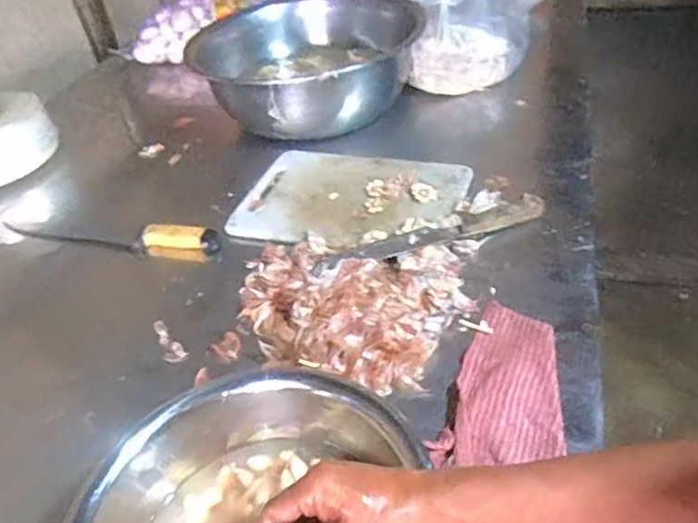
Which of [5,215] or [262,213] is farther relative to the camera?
[5,215]

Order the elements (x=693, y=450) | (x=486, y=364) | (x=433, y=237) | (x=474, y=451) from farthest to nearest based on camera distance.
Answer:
(x=433, y=237)
(x=486, y=364)
(x=474, y=451)
(x=693, y=450)

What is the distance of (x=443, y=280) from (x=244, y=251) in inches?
12.04

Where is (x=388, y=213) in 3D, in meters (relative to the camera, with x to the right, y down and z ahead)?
(0.058, -0.069, 0.880)

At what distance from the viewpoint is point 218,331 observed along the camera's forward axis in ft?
2.51

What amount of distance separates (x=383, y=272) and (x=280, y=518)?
0.39m

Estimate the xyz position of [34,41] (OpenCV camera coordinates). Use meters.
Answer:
(-0.756, -0.528, 1.447)

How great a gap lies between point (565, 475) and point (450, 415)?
0.23 metres

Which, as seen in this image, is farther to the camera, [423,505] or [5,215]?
[5,215]

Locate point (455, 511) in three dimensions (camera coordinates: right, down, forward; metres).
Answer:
(0.070, 0.163, 0.392)

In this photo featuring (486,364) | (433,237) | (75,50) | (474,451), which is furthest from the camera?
(75,50)

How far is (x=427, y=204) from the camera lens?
2.914ft

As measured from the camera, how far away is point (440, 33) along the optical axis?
1118mm

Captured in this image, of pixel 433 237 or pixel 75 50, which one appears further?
pixel 75 50

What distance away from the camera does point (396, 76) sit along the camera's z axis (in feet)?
3.64

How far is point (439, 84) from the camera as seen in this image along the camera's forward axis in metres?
1.15

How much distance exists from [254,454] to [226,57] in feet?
2.60

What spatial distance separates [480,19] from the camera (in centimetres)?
115.3

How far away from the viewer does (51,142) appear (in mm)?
1136

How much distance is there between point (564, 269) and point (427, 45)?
0.55 metres

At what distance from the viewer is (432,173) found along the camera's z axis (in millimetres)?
961

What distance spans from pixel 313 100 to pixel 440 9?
306mm

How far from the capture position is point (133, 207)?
1.00 m
